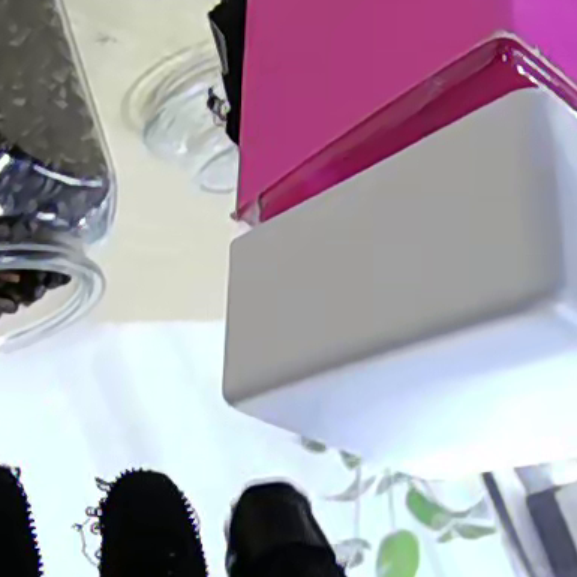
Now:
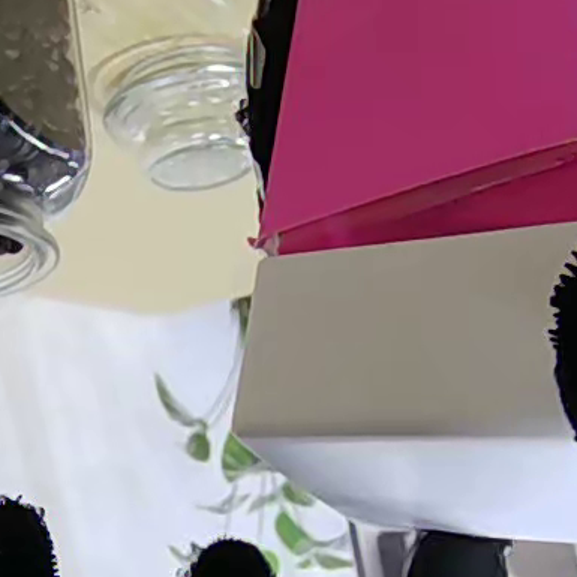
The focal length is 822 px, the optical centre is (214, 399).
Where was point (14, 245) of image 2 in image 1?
[62, 277]
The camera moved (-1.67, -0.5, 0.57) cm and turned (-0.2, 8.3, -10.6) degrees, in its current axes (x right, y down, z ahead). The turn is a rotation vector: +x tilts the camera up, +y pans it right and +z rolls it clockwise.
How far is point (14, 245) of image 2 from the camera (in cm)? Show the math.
In image 1: (62, 277)
Lens distortion: small
Corrected for the turn = (62, 277) rotated by (0.2, -8.3, 10.6) degrees = (-38, 231)
Parallax in x = -38 - 14 = -52 px
Pixels from centre = -38 - 214 = -252 px
Depth = (focal length * move right - pixels from centre * move ahead) / parallax = (822 * (-1.67) - (-252) * 0.57) / (-52) = (-1372.74 - (-143.64)) / (-52) = -1229.1 / (-52) = 23.6 cm
